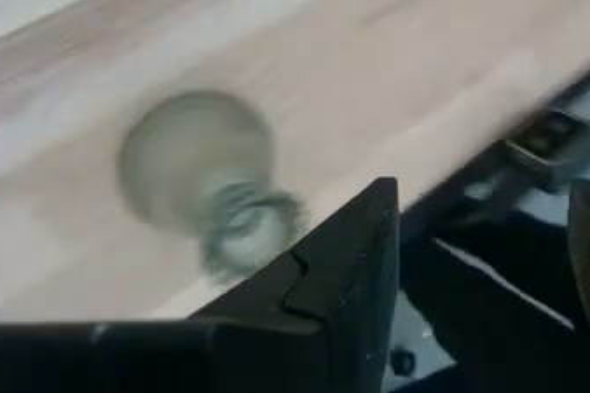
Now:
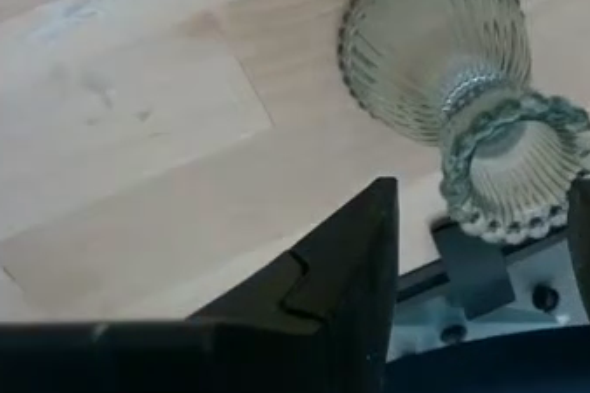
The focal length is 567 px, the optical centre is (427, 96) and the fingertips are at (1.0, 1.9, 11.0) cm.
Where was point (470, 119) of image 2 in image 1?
[216, 211]
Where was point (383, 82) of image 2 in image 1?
[160, 199]
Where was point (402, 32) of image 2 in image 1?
[169, 158]
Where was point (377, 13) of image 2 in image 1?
[148, 147]
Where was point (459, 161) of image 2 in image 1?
[211, 243]
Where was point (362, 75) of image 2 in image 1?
[146, 196]
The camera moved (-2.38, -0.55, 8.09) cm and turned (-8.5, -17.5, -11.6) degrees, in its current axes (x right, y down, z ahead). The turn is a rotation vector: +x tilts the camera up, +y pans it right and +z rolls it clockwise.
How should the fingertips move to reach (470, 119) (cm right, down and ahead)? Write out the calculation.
Match in image 1: (216, 211)
Lens distortion: small
Corrected for the turn = (216, 211) rotated by (8.5, 17.5, 11.6) degrees = (390, 96)
Shift in x = 390 - 470 = -80 px
Pixels from centre = 390 - 427 = -37 px
Depth = (focal length · move right - pixels from centre · move ahead) / shift = (567 · (-2.38) - (-37) · 8.09) / (-80) = (-1349.46 - (-299.33)) / (-80) = -1050.13 / (-80) = 13.1 cm
Right of the camera = (x - centre x) · depth / focal length = (470 - 427) · 13.1 / 567 = 1.0 cm
Down from the camera = (y - centre y) · depth / focal length = (119 - 96) · 13.1 / 567 = 0.5 cm
From the fingertips = (right, down, depth) - fingertips = (1.0, 0.5, 13.1) - (1.0, 1.9, 11.0) = (0.0, -1.4, 2.1) cm
Would closing now pinch that exact spot? no
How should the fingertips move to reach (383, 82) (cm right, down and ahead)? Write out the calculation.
Match in image 1: (160, 199)
Lens distortion: small
Corrected for the turn = (160, 199) rotated by (8.5, 17.5, 11.6) degrees = (346, 75)
Shift in x = 346 - 383 = -37 px
Pixels from centre = 346 - 427 = -81 px
Depth = (focal length · move right - pixels from centre · move ahead) / shift = (567 · (-2.38) - (-81) · 8.09) / (-37) = (-1349.46 - (-655.29)) / (-37) = -694.17 / (-37) = 18.8 cm
Right of the camera = (x - centre x) · depth / focal length = (383 - 427) · 18.8 / 567 = -1.5 cm
Down from the camera = (y - centre y) · depth / focal length = (82 - 96) · 18.8 / 567 = -0.5 cm
From the fingertips = (right, down, depth) - fingertips = (-1.5, -0.5, 18.8) - (1.0, 1.9, 11.0) = (-2.5, -2.4, 7.8) cm
Would closing now pinch that exact spot? no
